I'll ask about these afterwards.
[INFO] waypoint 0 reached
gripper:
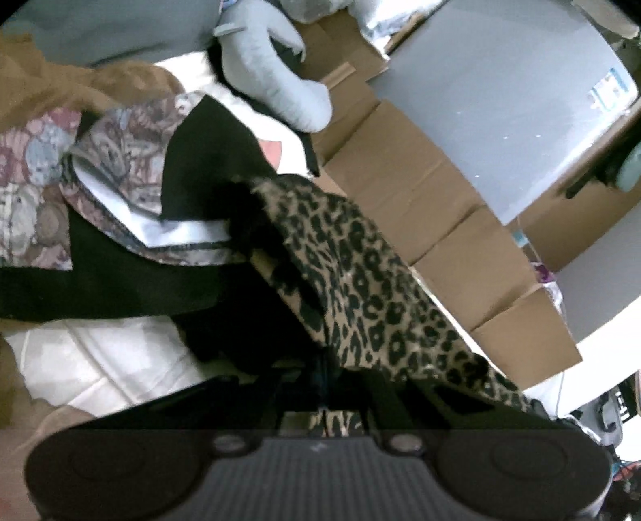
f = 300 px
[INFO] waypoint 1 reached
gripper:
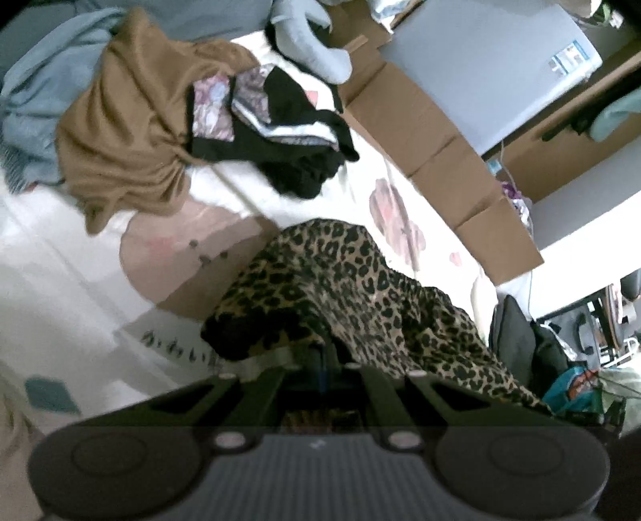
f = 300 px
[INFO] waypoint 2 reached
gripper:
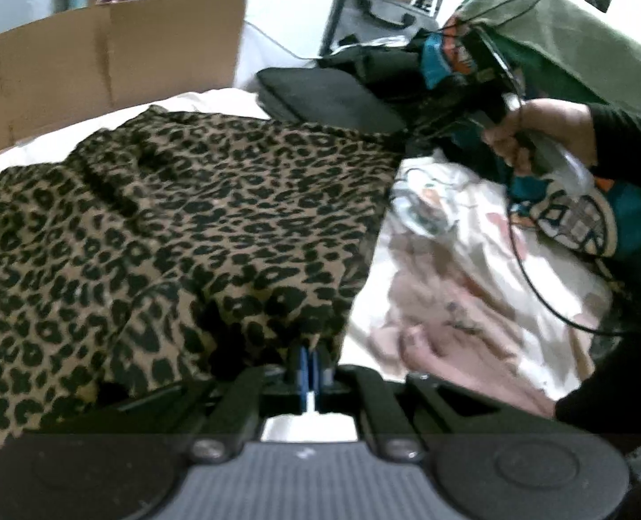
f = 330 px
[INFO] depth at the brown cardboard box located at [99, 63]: 15.5 inches
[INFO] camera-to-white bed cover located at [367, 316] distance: 11.6 inches
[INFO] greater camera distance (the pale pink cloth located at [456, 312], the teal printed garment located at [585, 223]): The teal printed garment
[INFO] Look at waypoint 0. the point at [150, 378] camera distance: 6.8 inches
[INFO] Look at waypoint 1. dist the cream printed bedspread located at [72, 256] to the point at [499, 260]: 36.2 inches
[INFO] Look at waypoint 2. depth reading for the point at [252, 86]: 22.7 inches
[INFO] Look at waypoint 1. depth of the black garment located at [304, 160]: 16.1 inches
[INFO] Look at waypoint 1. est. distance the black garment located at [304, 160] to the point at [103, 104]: 11.4 inches
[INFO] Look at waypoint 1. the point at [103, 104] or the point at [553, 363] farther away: The point at [553, 363]
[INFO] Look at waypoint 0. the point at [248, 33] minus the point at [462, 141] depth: -7.6 inches
